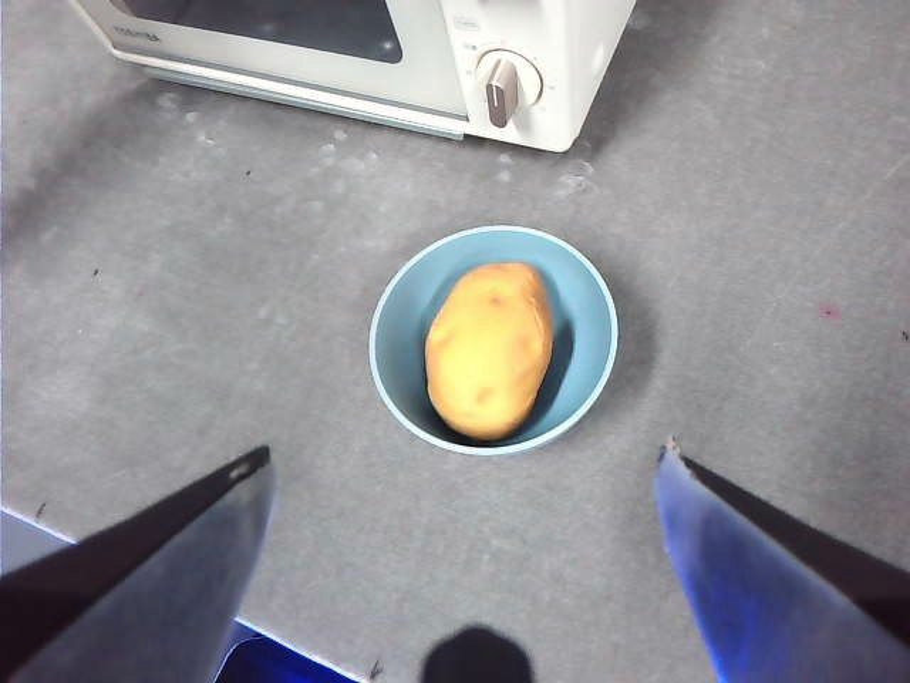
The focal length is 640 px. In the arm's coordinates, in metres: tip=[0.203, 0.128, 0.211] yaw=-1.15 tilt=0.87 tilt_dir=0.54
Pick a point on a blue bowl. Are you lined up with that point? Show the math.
Blue bowl: at (586, 327)
Where the gripper would land if it went straight down: (522, 589)
Gap right in the picture ≈ 0.039 m
Gap up in the picture ≈ 0.122 m
Picture right, in the arm's axes = (cos(yaw), sin(yaw)) = (cos(-1.15), sin(-1.15)) = (0.408, -0.913)
Picture up, in the arm's axes = (-sin(yaw), cos(yaw)) = (0.913, 0.408)
Move = gap right × picture right + gap up × picture up = 0.039 × (0.408, -0.913) + 0.122 × (0.913, 0.408) = (0.127, 0.014) m
Target = tip + move = (0.203, 0.128) + (0.127, 0.014) = (0.330, 0.142) m
Length of the move = √(0.127² + 0.014²) = 0.128 m
Lined up (within 0.02 m)? 0.128 ≥ 0.02, so no
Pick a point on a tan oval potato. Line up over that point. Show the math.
Tan oval potato: at (488, 349)
Where the gripper would land if it went straight down: (522, 589)
Gap right in the picture ≈ -0.009 m
Gap up in the picture ≈ 0.099 m
Picture right, in the arm's axes = (cos(yaw), sin(yaw)) = (cos(-1.15), sin(-1.15)) = (0.408, -0.913)
Picture up, in the arm's axes = (-sin(yaw), cos(yaw)) = (0.913, 0.408)
Move = gap right × picture right + gap up × picture up = -0.009 × (0.408, -0.913) + 0.099 × (0.913, 0.408) = (0.087, 0.049) m
Target = tip + move = (0.203, 0.128) + (0.087, 0.049) = (0.290, 0.177) m
Length of the move = √(0.087² + 0.049²) = 0.100 m
Already lined up (within 0.02 m)? 0.100 ≥ 0.02, so no
